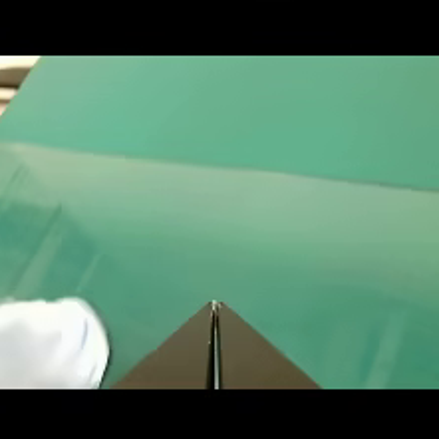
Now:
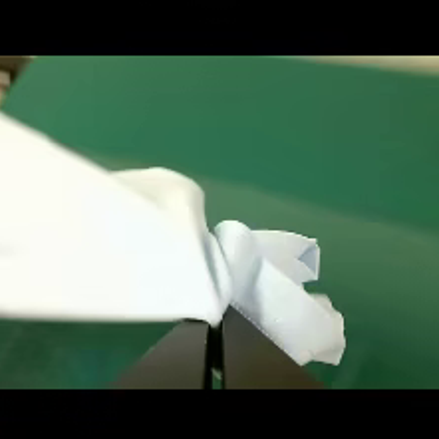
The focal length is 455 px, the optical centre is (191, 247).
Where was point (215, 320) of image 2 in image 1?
moved
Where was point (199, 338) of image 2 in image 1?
on the gripper
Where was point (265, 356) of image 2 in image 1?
on the gripper
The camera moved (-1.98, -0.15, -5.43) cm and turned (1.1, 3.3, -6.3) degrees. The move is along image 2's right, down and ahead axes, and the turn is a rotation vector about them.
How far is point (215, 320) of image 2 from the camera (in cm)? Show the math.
Same point in image 1: it moved, so can't triangulate
Depth ≈ 14.7 cm
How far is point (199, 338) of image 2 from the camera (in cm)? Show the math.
Same point in image 1: it moves with the camera, so can't triangulate
Depth ≈ 13.3 cm
